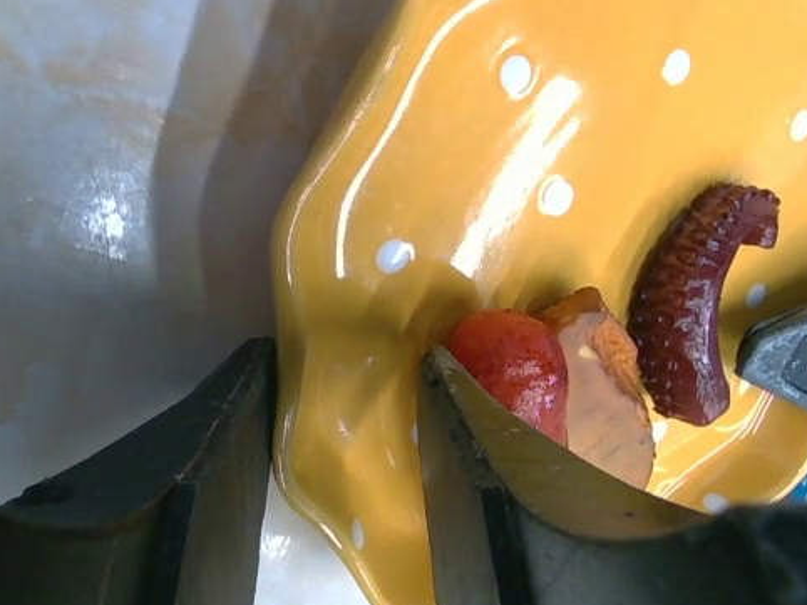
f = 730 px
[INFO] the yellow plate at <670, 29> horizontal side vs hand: Right
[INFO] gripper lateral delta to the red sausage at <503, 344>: 3.3 cm right
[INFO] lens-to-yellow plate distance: 16.0 cm
